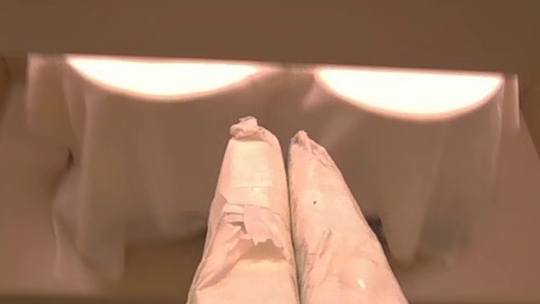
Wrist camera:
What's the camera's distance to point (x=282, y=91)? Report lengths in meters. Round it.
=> Its depth is about 0.59 m.
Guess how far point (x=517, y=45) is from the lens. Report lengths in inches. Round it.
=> Looks like 15 in.
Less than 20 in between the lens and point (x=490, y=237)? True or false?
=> false
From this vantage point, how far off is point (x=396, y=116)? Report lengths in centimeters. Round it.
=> The camera is 57 cm from point (x=396, y=116).
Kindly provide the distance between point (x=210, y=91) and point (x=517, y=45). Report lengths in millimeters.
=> Looks like 291 mm.
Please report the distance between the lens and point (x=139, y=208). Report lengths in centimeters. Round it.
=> Around 66 cm.
